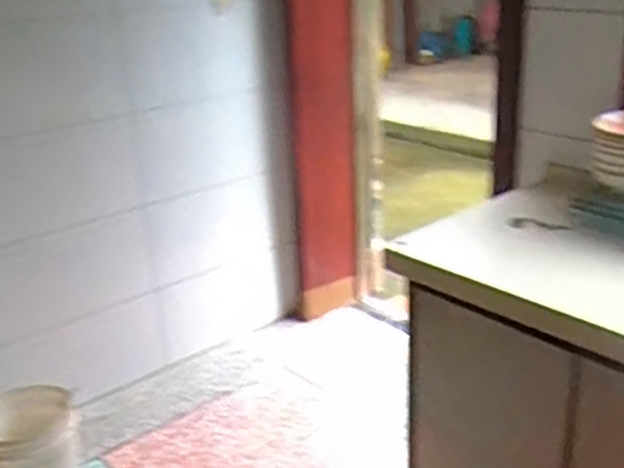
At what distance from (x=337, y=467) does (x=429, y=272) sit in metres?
0.858

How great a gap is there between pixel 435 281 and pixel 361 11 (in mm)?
1528

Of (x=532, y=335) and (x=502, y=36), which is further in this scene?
(x=502, y=36)

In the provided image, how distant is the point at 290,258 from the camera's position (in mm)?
2881

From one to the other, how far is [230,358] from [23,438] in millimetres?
856

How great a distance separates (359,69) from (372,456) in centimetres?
146.7

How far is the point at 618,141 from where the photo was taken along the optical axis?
1594 mm

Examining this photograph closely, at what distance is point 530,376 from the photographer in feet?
4.969

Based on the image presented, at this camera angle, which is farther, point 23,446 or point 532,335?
point 23,446

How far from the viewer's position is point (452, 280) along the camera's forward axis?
150.4 cm

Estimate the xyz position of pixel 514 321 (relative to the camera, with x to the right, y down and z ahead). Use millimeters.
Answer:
(405, 176, 1480)

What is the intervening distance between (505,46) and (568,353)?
0.963 m

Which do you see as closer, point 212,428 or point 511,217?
point 511,217

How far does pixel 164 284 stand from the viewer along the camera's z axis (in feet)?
8.361

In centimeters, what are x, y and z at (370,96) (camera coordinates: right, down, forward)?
(22.3, -52.8, 285.6)

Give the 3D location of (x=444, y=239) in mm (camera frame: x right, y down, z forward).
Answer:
(288, 12, 1619)

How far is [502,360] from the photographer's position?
1.559 metres

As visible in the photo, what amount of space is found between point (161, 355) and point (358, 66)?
1.299 metres

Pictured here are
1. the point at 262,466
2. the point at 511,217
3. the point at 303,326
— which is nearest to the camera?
the point at 511,217

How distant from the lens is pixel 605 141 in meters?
1.598

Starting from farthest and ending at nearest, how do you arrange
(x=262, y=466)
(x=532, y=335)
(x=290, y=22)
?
(x=290, y=22), (x=262, y=466), (x=532, y=335)

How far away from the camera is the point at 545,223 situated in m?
1.608

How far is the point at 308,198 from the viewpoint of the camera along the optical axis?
2877 mm
